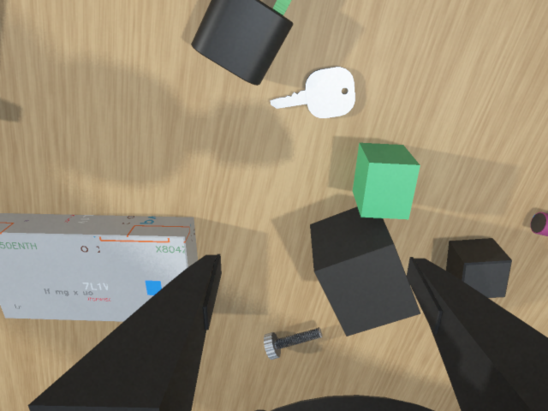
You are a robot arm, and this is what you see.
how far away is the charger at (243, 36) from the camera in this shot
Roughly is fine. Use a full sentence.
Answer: The depth of the charger at (243, 36) is 198 millimetres.
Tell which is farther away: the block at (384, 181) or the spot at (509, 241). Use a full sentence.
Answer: Between the block at (384, 181) and the spot at (509, 241), the object deeper in the scene is the spot at (509, 241).
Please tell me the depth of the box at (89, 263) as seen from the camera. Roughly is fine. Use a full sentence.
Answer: By my estimate, the box at (89, 263) is 258 millimetres from the camera.
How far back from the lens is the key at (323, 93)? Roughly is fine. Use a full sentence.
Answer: The key at (323, 93) has a depth from the camera of 228 millimetres.
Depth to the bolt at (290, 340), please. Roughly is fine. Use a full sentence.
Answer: The bolt at (290, 340) lies at roughly 301 millimetres from the camera.
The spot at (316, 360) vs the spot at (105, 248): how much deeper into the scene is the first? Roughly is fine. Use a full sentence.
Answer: The offset in depth of the spot at (316, 360) relative to the spot at (105, 248) is 73 millimetres.
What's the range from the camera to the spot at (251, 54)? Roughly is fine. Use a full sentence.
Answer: The spot at (251, 54) has a depth from the camera of 202 millimetres.
